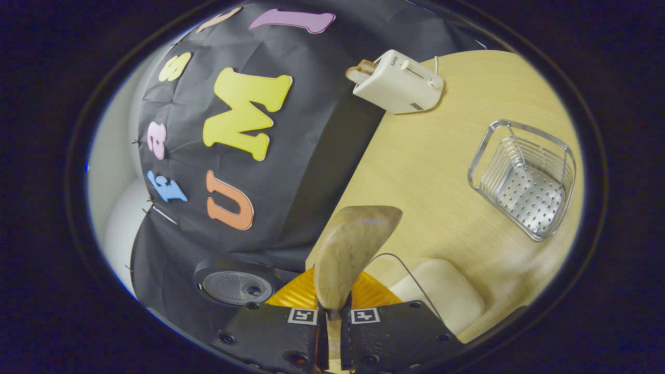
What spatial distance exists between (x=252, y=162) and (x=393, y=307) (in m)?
0.636

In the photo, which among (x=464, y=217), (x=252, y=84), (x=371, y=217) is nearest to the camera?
(x=371, y=217)

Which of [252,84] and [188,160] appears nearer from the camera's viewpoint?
[252,84]

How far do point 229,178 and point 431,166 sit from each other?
68.7cm

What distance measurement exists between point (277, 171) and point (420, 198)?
1.589ft

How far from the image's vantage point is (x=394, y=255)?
32.3 centimetres

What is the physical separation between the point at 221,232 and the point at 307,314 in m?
0.912

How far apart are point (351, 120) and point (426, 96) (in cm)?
28.8

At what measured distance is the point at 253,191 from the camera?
0.641 m

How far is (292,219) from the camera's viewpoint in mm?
746

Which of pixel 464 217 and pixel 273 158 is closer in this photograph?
pixel 464 217

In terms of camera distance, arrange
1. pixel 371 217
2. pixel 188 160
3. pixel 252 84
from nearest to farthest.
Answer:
pixel 371 217 → pixel 252 84 → pixel 188 160

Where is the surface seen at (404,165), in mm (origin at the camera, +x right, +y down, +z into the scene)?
(183, -104, 391)

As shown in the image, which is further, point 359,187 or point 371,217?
point 359,187

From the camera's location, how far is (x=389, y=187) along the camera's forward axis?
42.9 cm

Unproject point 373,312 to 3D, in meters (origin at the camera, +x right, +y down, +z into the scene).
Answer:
(0.021, 0.062, 0.065)

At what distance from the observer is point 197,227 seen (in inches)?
29.06

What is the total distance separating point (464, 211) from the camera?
0.216 metres

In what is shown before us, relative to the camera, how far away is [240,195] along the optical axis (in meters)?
0.647

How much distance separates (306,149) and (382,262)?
0.459 meters

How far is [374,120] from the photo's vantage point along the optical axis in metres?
0.526

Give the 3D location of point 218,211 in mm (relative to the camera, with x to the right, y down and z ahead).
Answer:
(-534, 48, 686)

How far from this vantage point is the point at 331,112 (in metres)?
0.486
